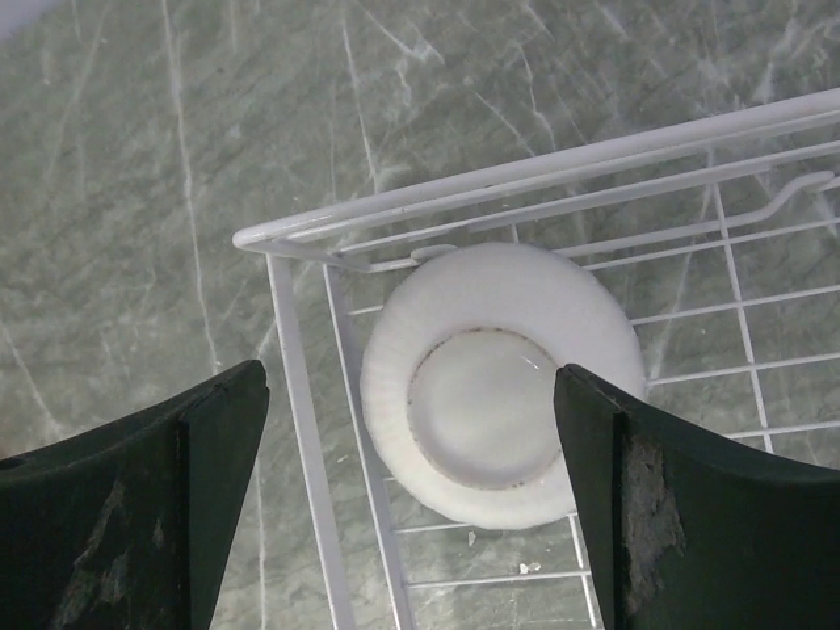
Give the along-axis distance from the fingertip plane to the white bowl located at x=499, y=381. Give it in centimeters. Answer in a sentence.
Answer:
For the fingertips to be even with the white bowl located at x=499, y=381, the arm must advance 0.6 cm.
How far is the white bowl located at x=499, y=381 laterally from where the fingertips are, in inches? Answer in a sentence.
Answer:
Measured left/right from the fingertips, the white bowl located at x=499, y=381 sits 1.0 in right.
